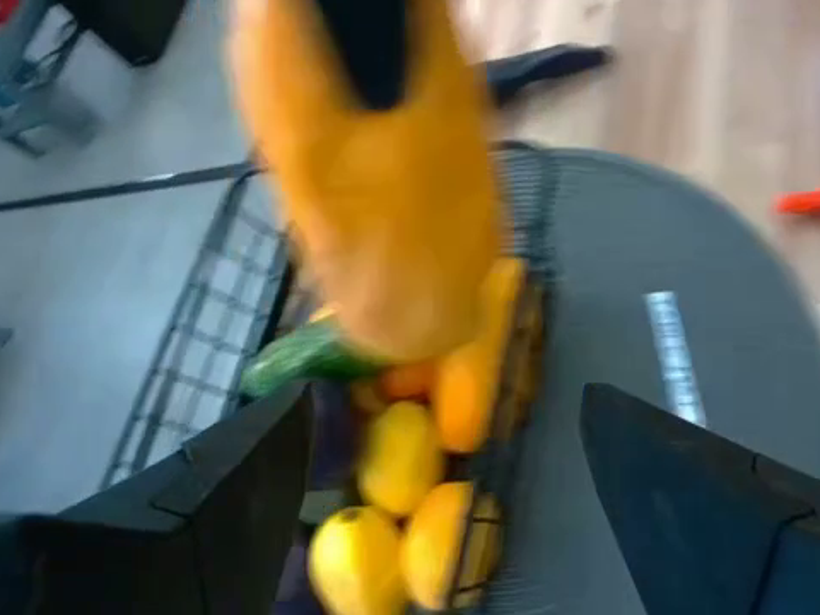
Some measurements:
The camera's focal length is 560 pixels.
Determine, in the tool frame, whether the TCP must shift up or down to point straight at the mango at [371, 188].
Up.
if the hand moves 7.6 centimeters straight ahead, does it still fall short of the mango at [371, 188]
No.
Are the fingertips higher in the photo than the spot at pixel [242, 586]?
Yes.
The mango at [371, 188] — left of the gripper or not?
Yes.
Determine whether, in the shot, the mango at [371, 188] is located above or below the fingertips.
Above.
